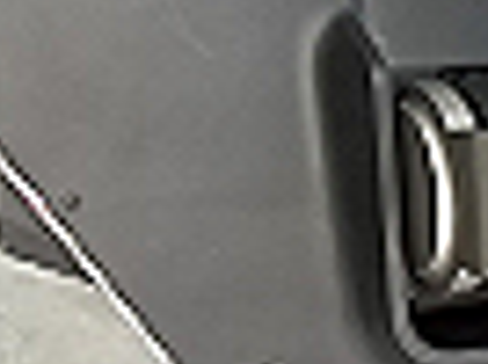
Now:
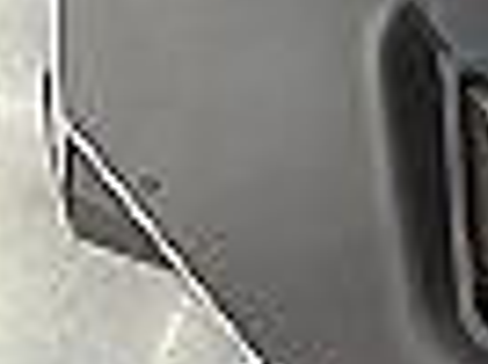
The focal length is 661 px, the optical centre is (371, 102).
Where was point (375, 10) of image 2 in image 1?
[310, 20]
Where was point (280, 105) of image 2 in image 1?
[211, 118]
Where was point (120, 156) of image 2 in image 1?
[40, 171]
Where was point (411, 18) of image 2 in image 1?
[346, 27]
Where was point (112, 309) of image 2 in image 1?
[56, 323]
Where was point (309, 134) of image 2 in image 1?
[241, 148]
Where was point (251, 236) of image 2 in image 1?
[180, 253]
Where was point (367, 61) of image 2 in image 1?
[302, 73]
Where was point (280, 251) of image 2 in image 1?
[210, 268]
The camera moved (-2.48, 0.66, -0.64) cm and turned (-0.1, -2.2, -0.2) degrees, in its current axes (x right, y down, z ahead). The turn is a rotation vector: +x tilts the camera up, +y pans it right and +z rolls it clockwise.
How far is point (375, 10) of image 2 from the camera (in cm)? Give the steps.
In image 1: (310, 20)
Lens distortion: small
Without the rotation = (310, 20) rotated by (0.1, 2.2, 0.2) degrees = (336, 19)
Parallax in x = 336 - 375 = -39 px
Pixels from centre = 336 - 371 = -35 px
Depth = (focal length * move right - pixels from centre * move ahead) / parallax = (661 * (-2.48) - (-35) * (-0.64)) / (-39) = (-1639.28 - 22.4) / (-39) = -1661.68 / (-39) = 42.6 cm
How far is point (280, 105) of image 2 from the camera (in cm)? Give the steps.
In image 1: (211, 118)
Lens distortion: small
Without the rotation = (211, 118) rotated by (0.1, 2.2, 0.2) degrees = (238, 116)
Parallax in x = 238 - 280 = -42 px
Pixels from centre = 238 - 371 = -133 px
Depth = (focal length * move right - pixels from centre * move ahead) / parallax = (661 * (-2.48) - (-133) * (-0.64)) / (-42) = (-1639.28 - 85.12) / (-42) = -1724.4 / (-42) = 41.1 cm
